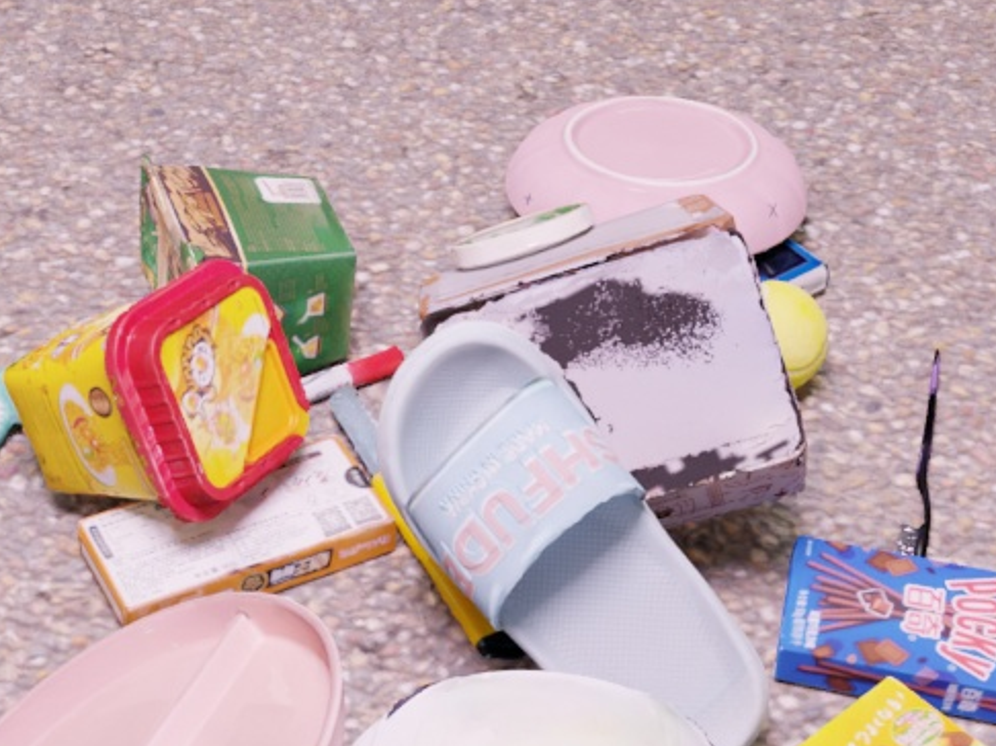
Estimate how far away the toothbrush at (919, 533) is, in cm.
105.4
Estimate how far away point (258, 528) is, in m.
0.979
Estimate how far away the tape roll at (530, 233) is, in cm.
110.4
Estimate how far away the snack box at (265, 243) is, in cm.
108.8
